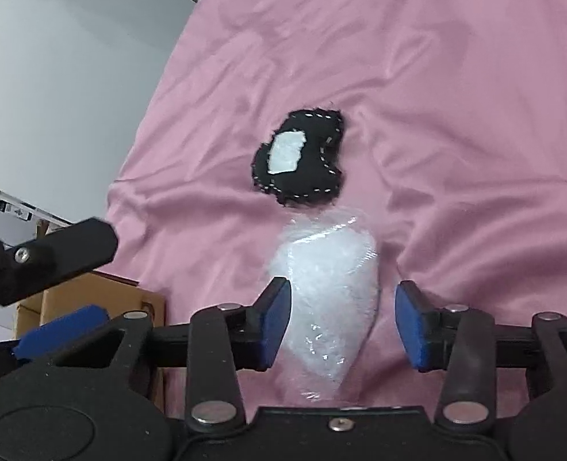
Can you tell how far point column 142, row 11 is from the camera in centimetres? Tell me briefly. 134.6 centimetres or so.
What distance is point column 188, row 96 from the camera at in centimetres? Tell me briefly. It's about 40.8 centimetres away.
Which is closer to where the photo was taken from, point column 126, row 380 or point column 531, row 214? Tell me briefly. The closer one is point column 126, row 380.
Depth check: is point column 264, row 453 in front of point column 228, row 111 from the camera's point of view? Yes
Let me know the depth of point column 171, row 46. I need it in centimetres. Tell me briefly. Roughly 145.0 centimetres.
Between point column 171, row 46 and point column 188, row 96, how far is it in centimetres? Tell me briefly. About 121.7 centimetres apart.
